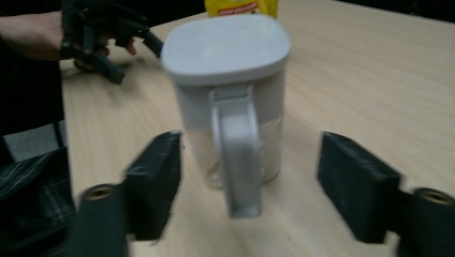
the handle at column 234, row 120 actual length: 0.08 metres
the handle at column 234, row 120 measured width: 0.02 metres
